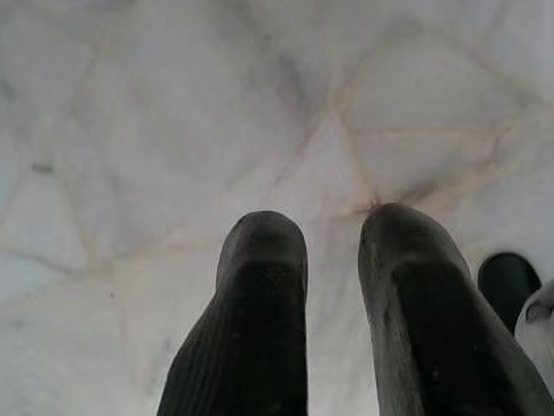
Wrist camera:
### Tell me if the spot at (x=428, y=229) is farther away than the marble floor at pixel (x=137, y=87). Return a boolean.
False

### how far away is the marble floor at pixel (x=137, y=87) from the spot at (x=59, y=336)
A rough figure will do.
About 367 mm.

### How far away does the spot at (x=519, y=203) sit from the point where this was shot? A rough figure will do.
About 634 mm.

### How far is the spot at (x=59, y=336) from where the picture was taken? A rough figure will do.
About 770 mm.

